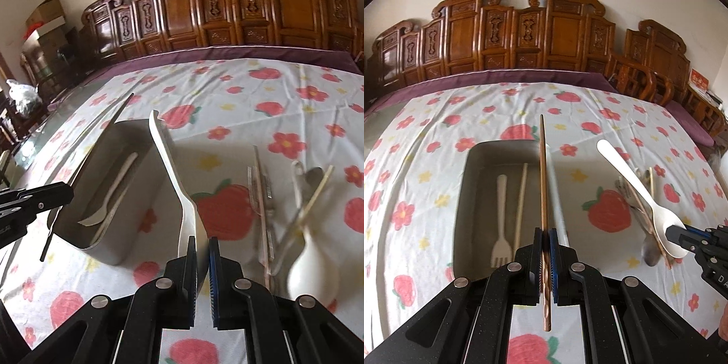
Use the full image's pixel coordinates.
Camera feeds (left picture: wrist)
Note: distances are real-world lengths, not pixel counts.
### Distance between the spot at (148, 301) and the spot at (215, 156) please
24.4 centimetres

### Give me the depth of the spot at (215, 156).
28.9 centimetres

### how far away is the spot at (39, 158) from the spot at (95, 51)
148.2 centimetres

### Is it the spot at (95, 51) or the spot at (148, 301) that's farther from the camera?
The spot at (95, 51)

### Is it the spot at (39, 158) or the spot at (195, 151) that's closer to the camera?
The spot at (195, 151)

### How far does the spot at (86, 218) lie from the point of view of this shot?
27.5 centimetres

